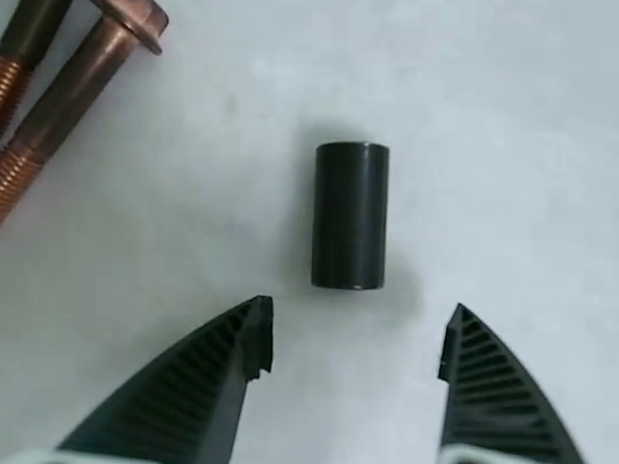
the spot at 423,448 depth (millimetres):
135
the spot at 308,311 depth (millimetres):
133
the spot at 361,398 depth (millimetres):
134
the spot at 603,141 depth (millimetres):
136
the spot at 14,133 depth (millimetres):
130
the spot at 583,8 depth (millimetres):
136
